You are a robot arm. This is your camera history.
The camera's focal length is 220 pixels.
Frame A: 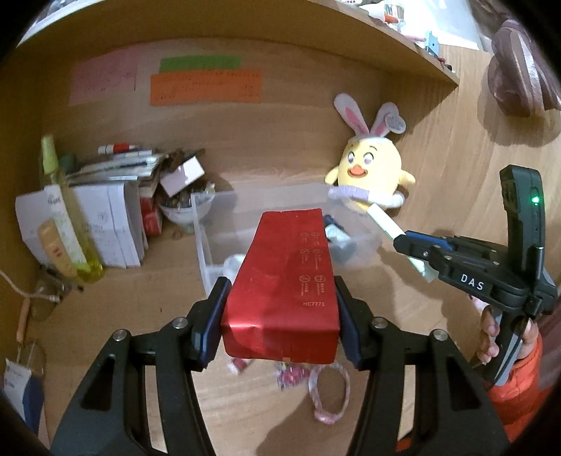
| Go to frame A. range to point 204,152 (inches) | 14.9 |
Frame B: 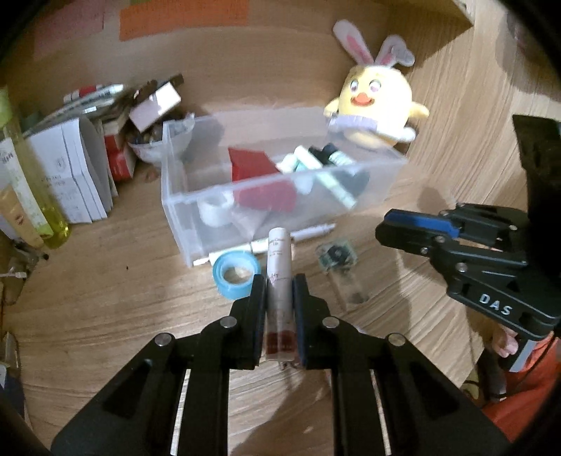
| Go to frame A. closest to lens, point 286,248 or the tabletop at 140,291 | point 286,248 |
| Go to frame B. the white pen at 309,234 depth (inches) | 8.3 |
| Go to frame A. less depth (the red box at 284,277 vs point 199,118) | red box at 284,277 |
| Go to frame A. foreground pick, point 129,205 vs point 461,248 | point 461,248 |
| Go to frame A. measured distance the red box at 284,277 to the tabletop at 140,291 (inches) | 9.4 |
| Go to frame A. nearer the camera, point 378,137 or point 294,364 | point 294,364 |
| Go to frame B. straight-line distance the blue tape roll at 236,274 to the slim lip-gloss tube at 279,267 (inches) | 2.8 |
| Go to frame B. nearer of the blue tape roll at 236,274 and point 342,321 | point 342,321 |
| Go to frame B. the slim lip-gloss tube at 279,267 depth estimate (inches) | 4.9 |
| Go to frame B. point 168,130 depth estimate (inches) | 8.5 |
